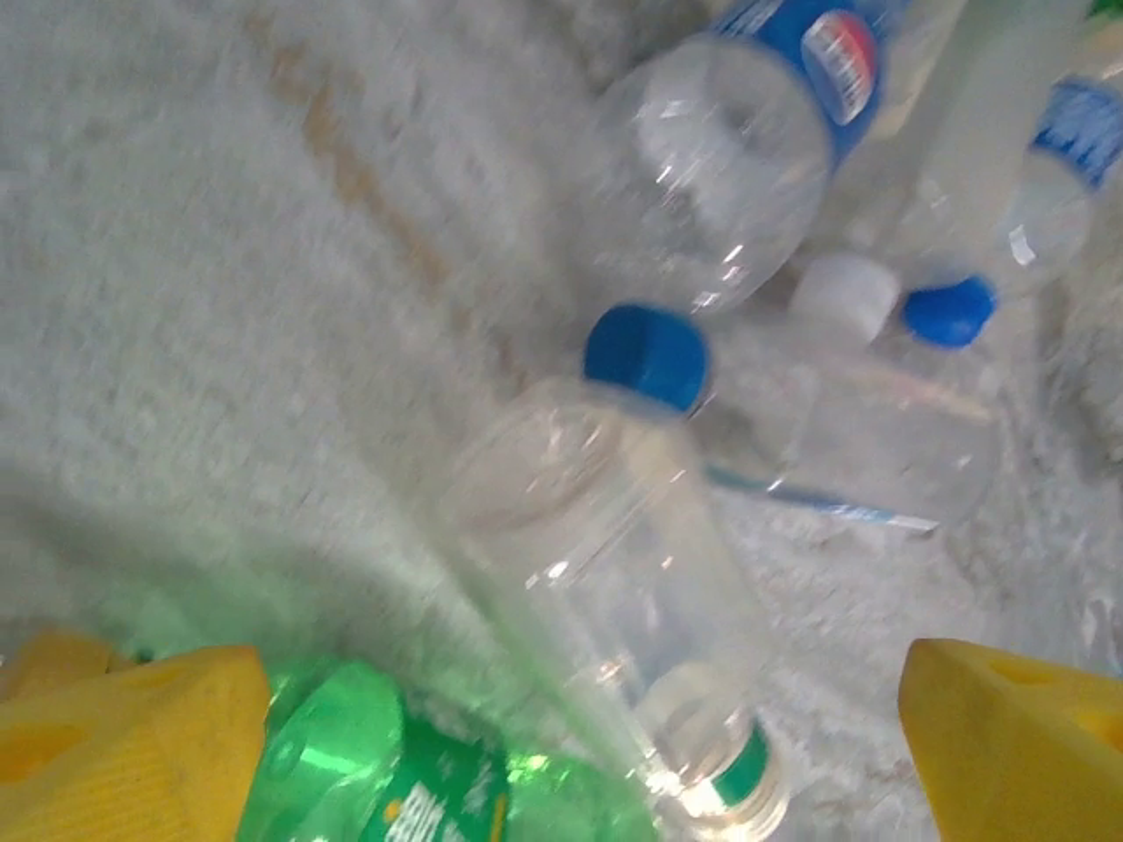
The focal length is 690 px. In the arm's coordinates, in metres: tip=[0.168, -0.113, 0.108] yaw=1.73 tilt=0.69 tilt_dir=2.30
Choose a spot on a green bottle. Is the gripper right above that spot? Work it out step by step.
Green bottle: pixel (369, 762)
Spot straight below the gripper: (356, 529)
Gap right in the image ≈ -0.013 m
Gap up in the image ≈ -0.033 m
Image right, in the arm's axes = (cos(yaw), sin(yaw)) = (cos(1.73), sin(1.73)) = (-0.159, 0.987)
Image up, in the arm's axes = (-sin(yaw), cos(yaw)) = (-0.987, -0.159)
Move = gap right · image right + gap up · image up = -0.013 · (-0.159, 0.987) + (-0.033) · (-0.987, -0.159) = (0.035, -0.008) m
Goal = tip + move = (0.168, -0.113) + (0.035, -0.008) = (0.203, -0.121) m
Length of the move = √(0.035² + (-0.008)²) = 0.036 m
Lined up (within 0.02 m)? 0.036 ≥ 0.02, so no
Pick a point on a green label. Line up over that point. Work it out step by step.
Green label: pixel (446, 793)
Spot straight below the gripper: (356, 529)
Gap right in the image ≈ 0.000 m
Gap up in the image ≈ -0.043 m
Image right, in the arm's axes = (cos(yaw), sin(yaw)) = (cos(1.73), sin(1.73)) = (-0.159, 0.987)
Image up, in the arm's axes = (-sin(yaw), cos(yaw)) = (-0.987, -0.159)
Move = gap right · image right + gap up · image up = 0.000 · (-0.159, 0.987) + (-0.043) · (-0.987, -0.159) = (0.042, 0.007) m
Goal = tip + move = (0.168, -0.113) + (0.042, 0.007) = (0.210, -0.106) m
Length of the move = √(0.042² + 0.007²) = 0.043 m
Lined up to begin with (within 0.02 m)? 0.043 ≥ 0.02, so no
